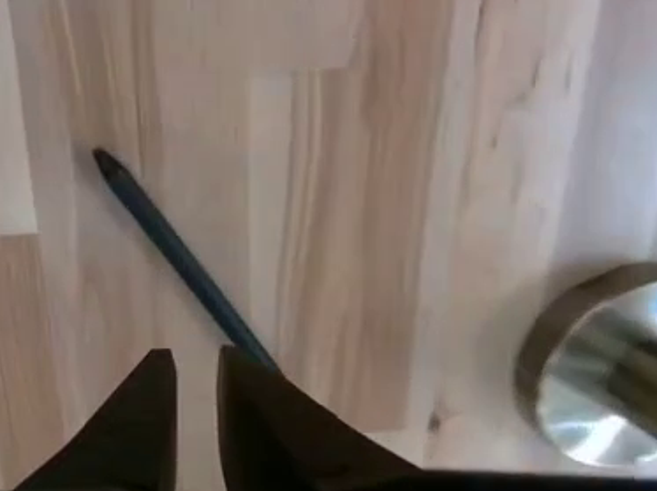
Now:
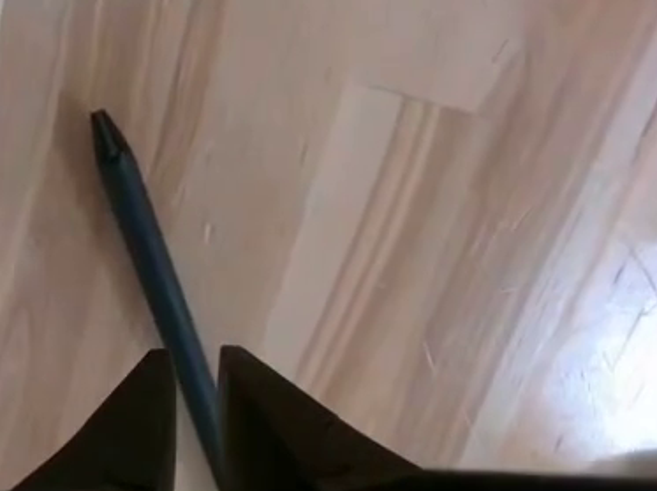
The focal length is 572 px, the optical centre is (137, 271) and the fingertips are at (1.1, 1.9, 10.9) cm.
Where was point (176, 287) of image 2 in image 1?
[181, 244]
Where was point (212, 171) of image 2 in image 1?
[180, 162]
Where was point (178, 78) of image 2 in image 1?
[140, 111]
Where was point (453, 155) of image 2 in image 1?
[340, 100]
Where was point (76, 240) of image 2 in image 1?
[109, 229]
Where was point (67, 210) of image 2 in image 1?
[98, 212]
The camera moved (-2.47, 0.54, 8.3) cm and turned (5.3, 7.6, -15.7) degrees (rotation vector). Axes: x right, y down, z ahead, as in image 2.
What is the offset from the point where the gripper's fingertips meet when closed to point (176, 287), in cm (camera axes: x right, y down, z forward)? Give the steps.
Match in image 1: (181, 244)
Lens distortion: small
Without the rotation = (181, 244) rotated by (-5.3, -7.6, 15.7) degrees = (104, 299)
Parallax in x = 104 - 176 = -72 px
Pixels from centre = 104 - 137 = -33 px
Depth = (focal length * move right - pixels from centre * move ahead) / parallax = (572 * (-2.47) - (-33) * 8.3) / (-72) = (-1412.84 - (-273.9)) / (-72) = -1138.94 / (-72) = 15.8 cm
Right of the camera = (x - centre x) * depth / focal length = (176 - 137) * 15.8 / 572 = 1.1 cm
Down from the camera = (y - centre y) * depth / focal length = (287 - 271) * 15.8 / 572 = 0.4 cm
From the fingertips = (right, down, depth) - fingertips = (1.1, 0.4, 15.8) - (1.1, 1.9, 10.9) = (0.0, -1.5, 4.9) cm
Between the fingers? no
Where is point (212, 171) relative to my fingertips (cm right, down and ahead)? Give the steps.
Match in image 1: (180, 162)
Lens distortion: small
Without the rotation = (180, 162) rotated by (-5.3, -7.6, 15.7) degrees = (125, 221)
Parallax in x = 125 - 212 = -87 px
Pixels from centre = 125 - 137 = -12 px
Depth = (focal length * move right - pixels from centre * move ahead) / parallax = (572 * (-2.47) - (-12) * 8.3) / (-87) = (-1412.84 - (-99.6)) / (-87) = -1313.24 / (-87) = 15.1 cm
Right of the camera = (x - centre x) * depth / focal length = (212 - 137) * 15.1 / 572 = 2.0 cm
Down from the camera = (y - centre y) * depth / focal length = (171 - 271) * 15.1 / 572 = -2.6 cm
From the fingertips = (right, down, depth) - fingertips = (2.0, -2.6, 15.1) - (1.1, 1.9, 10.9) = (0.9, -4.5, 4.2) cm
Between the fingers? no
